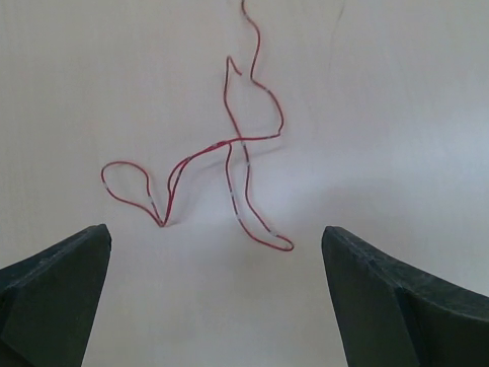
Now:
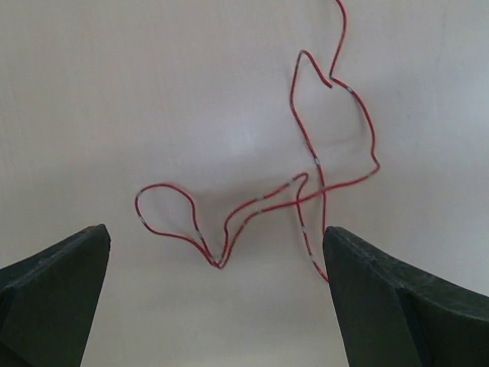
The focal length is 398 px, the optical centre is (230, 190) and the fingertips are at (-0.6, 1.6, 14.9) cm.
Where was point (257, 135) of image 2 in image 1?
[196, 118]
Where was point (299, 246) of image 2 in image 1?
[227, 205]
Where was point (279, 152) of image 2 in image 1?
[212, 128]
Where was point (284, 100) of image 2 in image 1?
[217, 94]
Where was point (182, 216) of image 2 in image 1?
[139, 187]
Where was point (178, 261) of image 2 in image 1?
[133, 222]
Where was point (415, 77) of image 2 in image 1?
[312, 80]
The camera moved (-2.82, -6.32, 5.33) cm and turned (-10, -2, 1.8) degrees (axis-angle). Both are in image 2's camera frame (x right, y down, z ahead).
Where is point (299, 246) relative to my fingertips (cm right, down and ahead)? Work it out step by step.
Same point in image 1: (227, 205)
Lens distortion: small
With the camera's turn undone = (227, 205) rotated by (10, 2, -1.8) degrees = (240, 135)
Parallax in y = 135 - 246 = -111 px
Pixels from centre = 135 - 190 = -55 px
Depth = (focal length * move down - pixels from centre * move ahead) / parallax = (398 * (-6.32) - (-55) * 5.33) / (-111) = (-2515.36 - (-293.15)) / (-111) = -2222.21 / (-111) = 20.0 cm
Right of the camera = (x - centre x) * depth / focal length = (299 - 230) * 20.0 / 398 = 3.5 cm
Down from the camera = (y - centre y) * depth / focal length = (246 - 190) * 20.0 / 398 = 2.8 cm
Offset = (right, down, depth) - fingertips = (3.5, 2.8, 20.0) - (-0.6, 1.6, 14.9) = (4.1, 1.2, 5.1) cm
If I closed now, would that point be between the fingertips? no
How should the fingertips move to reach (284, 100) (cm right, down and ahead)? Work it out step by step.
Same point in image 1: (217, 94)
Lens distortion: small
With the camera's turn undone = (217, 94) rotated by (10, 2, -1.8) degrees = (226, 17)
Parallax in y = 17 - 100 = -83 px
Pixels from centre = 17 - 190 = -173 px
Depth = (focal length * move down - pixels from centre * move ahead) / parallax = (398 * (-6.32) - (-173) * 5.33) / (-83) = (-2515.36 - (-922.09)) / (-83) = -1593.27 / (-83) = 19.2 cm
Right of the camera = (x - centre x) * depth / focal length = (284 - 230) * 19.2 / 398 = 2.6 cm
Down from the camera = (y - centre y) * depth / focal length = (100 - 190) * 19.2 / 398 = -4.3 cm
Offset = (right, down, depth) - fingertips = (2.6, -4.3, 19.2) - (-0.6, 1.6, 14.9) = (3.2, -5.9, 4.3) cm
If I closed now, would that point be between the fingertips? no
